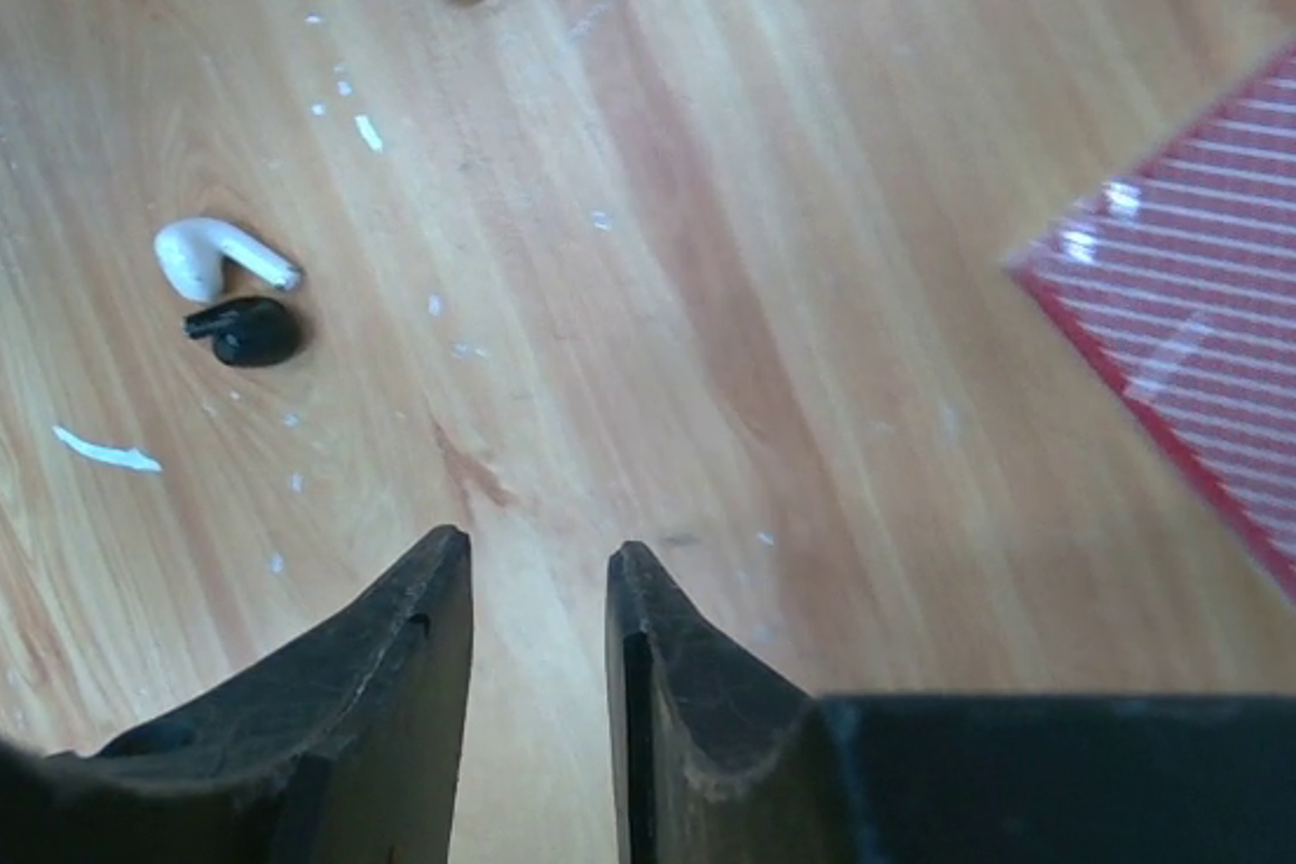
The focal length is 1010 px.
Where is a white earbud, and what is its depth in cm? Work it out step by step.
Location: (195, 240)
Endpoints: (160, 259), (287, 259)
Size in pixels = 287 - 160 = 127 px
Physical size: about 2.7 cm
Distance from the camera = focal length * physical size / size in pixels = 1010 * 2.7 / 127 = 21.5 cm
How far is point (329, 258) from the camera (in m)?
0.217
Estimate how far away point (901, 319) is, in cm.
17.9
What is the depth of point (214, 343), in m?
0.213
